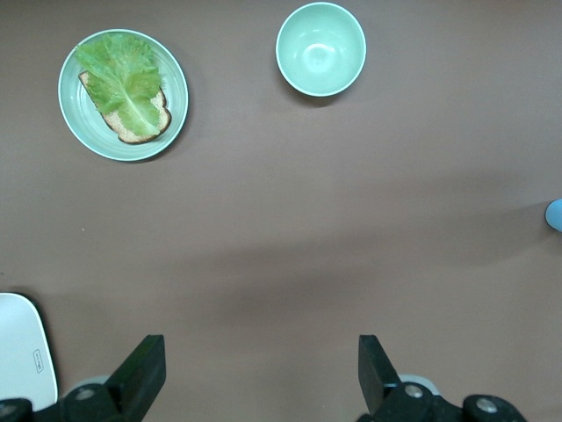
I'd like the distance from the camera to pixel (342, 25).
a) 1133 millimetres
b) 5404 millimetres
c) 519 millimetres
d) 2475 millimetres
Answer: c
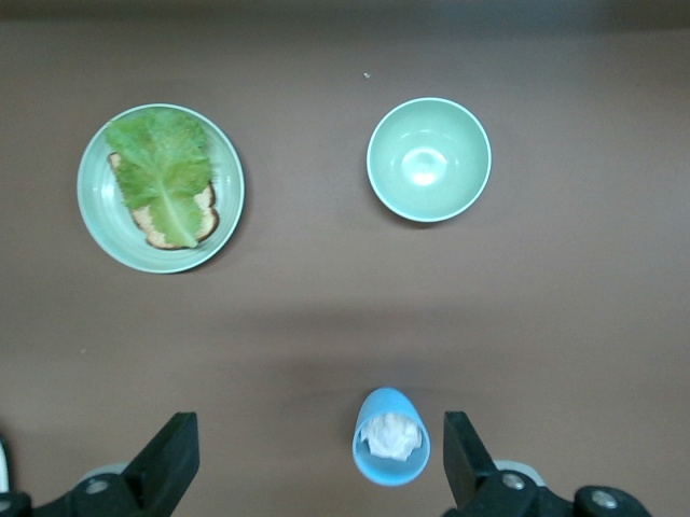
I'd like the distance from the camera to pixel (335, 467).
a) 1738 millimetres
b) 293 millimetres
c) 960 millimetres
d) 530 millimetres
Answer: d
